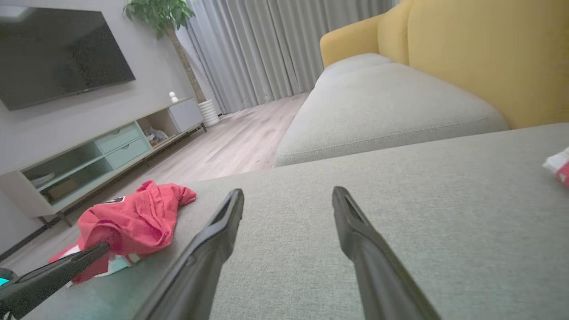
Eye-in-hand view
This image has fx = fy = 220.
If you measured from the camera, would the point at (164, 91) or the point at (214, 81) be closer?
the point at (164, 91)
Tell me the distance from the viewpoint to the point at (238, 47). Measure in feet.
11.3 feet
Camera distance of the point at (526, 279) in feet?
0.5 feet
Which is closer to the camera if you compare the point at (348, 83) and the point at (233, 10)?
the point at (348, 83)
How far off is the point at (276, 294) from whoever took this picture in feet?
0.6 feet
